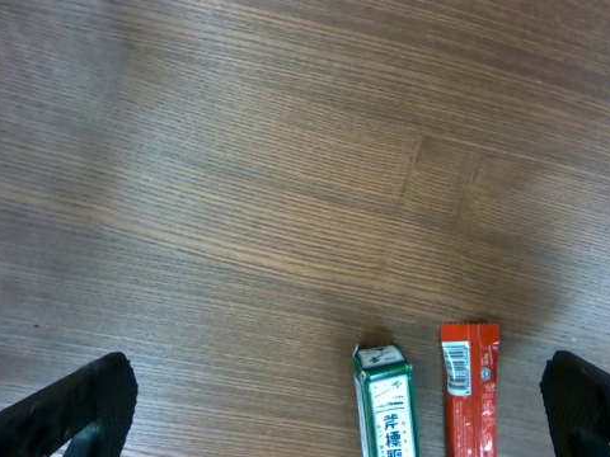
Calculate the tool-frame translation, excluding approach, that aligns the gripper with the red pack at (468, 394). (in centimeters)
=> 7.7 to the right, 12.5 down
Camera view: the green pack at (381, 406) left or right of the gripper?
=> right
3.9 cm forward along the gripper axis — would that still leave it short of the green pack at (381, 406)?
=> yes
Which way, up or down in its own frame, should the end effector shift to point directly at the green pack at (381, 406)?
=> down
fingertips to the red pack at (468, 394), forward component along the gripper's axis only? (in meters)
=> 0.108
